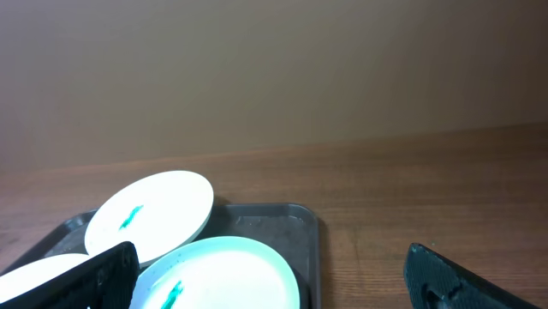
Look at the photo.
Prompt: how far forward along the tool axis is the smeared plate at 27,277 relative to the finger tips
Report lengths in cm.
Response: About 17.6 cm, forward only.

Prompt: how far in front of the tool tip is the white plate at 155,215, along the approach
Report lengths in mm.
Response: Roughly 281 mm.

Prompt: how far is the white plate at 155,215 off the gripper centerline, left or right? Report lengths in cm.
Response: Probably 18.3 cm to the left.

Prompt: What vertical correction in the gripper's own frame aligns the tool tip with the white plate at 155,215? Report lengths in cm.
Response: The up/down offset of the white plate at 155,215 from the tool axis, in the gripper frame, is 19.6 cm down.

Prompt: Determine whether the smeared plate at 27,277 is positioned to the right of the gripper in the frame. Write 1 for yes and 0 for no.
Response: 0

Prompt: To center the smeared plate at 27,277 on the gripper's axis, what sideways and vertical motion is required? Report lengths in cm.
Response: Shift 30.6 cm to the left and 21.3 cm down.

